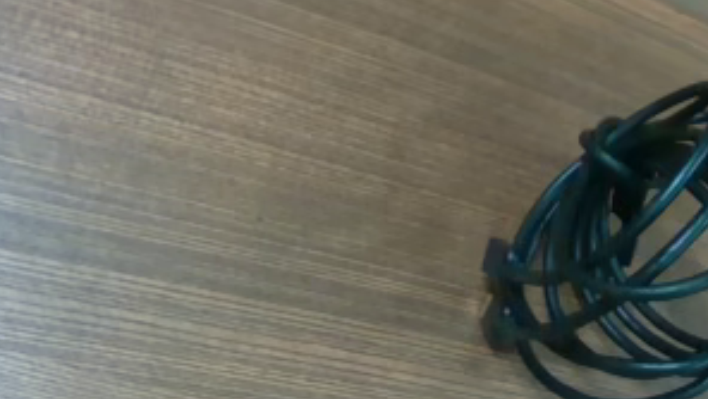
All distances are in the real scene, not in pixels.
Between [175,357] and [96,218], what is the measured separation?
6.1 cm

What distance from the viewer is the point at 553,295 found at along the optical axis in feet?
1.082

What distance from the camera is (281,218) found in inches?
12.86

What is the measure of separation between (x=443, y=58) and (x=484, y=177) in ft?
0.212

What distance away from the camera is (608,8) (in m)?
0.428

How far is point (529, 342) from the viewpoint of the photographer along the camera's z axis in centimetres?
33.6

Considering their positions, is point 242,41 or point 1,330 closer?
point 1,330

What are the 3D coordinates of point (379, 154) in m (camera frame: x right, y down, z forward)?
(0.013, -0.020, 0.351)

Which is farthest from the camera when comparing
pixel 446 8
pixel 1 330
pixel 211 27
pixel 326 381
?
pixel 446 8

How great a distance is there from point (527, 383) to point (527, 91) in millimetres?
149

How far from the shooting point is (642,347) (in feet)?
1.137

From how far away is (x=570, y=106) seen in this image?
0.393 m

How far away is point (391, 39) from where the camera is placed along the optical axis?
379 mm

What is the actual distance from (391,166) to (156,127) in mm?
99

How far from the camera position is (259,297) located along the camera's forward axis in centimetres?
31.1

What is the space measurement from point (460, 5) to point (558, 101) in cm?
7.0

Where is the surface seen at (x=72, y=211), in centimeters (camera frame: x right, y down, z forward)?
(-10.3, 0.5, 30.7)

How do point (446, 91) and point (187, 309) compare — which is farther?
point (446, 91)

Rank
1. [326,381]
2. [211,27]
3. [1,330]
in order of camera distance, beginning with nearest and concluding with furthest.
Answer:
[1,330] → [326,381] → [211,27]

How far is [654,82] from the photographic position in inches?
16.37

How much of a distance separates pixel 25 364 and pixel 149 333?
0.041 m

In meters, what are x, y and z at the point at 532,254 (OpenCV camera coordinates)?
(0.075, 0.023, 0.320)

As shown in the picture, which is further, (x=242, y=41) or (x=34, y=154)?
(x=242, y=41)
